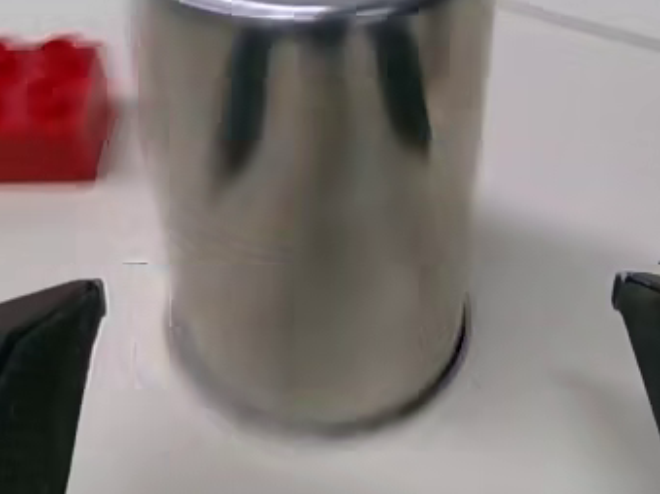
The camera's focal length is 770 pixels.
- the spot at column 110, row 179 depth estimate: 19.6 centimeters
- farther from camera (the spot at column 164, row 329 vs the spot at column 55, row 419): the spot at column 164, row 329
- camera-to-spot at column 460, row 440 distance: 14.5 centimeters
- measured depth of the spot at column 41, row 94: 17.9 centimeters
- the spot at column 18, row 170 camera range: 18.5 centimeters
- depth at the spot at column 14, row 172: 18.5 centimeters
